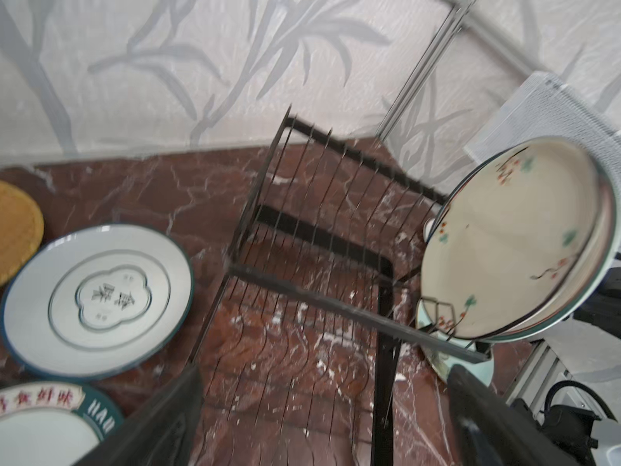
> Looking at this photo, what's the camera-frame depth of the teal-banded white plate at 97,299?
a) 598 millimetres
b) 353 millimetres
b)
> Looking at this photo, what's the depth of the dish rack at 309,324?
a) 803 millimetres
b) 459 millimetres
b)
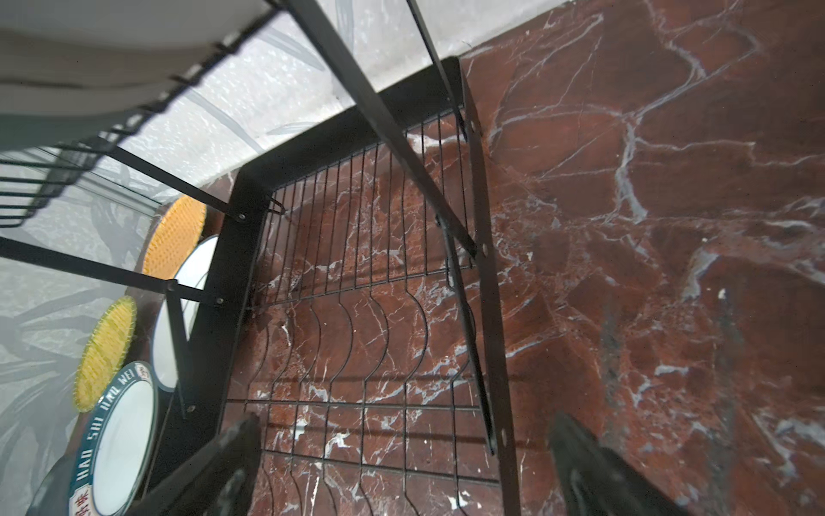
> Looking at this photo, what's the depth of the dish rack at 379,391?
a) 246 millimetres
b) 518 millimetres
a)
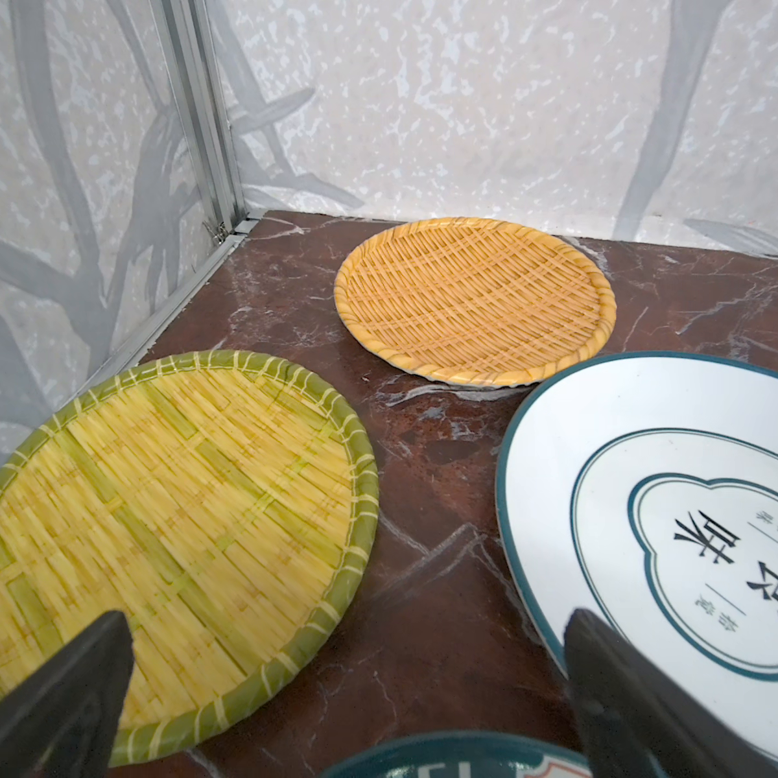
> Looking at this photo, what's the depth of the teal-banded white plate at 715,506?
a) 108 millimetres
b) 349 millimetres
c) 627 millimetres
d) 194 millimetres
d)
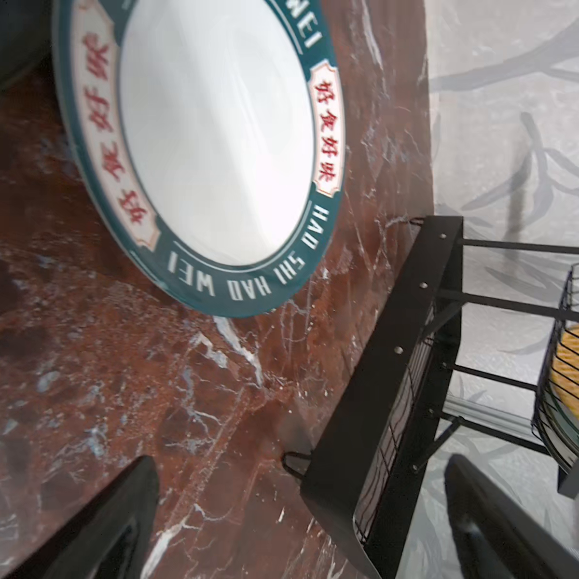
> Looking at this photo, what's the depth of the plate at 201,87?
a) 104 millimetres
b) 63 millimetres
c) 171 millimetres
c)
